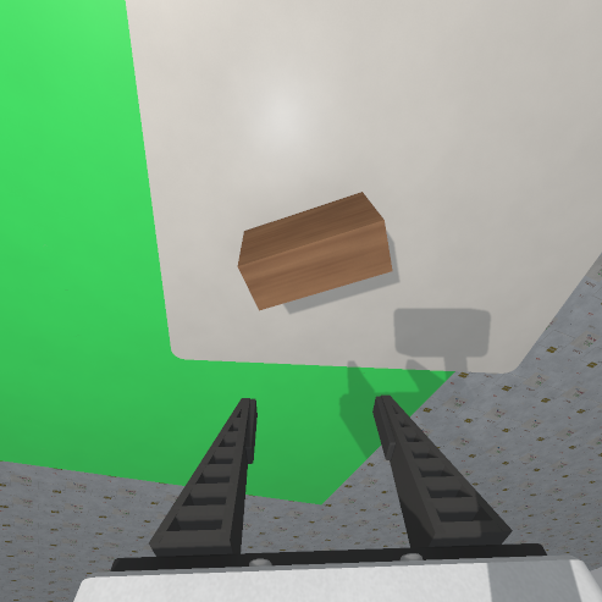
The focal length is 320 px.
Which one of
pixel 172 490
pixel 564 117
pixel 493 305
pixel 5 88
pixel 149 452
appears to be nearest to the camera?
pixel 5 88

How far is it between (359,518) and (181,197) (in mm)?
2585

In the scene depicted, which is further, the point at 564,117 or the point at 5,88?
the point at 564,117

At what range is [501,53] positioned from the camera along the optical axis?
21.3 cm

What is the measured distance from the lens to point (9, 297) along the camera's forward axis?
289mm

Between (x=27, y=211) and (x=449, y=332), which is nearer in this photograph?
(x=27, y=211)

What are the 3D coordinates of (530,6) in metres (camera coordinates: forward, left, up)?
(0.201, -0.141, 0.181)

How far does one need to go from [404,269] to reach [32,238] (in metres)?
0.321

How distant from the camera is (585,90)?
0.230m

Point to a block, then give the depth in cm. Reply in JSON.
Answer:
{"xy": [314, 252], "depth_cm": 21.7}

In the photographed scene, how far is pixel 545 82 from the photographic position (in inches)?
8.86

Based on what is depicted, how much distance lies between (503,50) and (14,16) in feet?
0.985

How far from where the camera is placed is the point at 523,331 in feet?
1.184

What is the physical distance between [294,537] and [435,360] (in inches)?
101.91

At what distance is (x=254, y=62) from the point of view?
20.6cm

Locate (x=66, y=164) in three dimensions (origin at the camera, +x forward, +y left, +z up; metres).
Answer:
(0.231, 0.170, 0.099)

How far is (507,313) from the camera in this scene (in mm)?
344

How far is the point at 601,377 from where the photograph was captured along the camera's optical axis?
1.511 metres
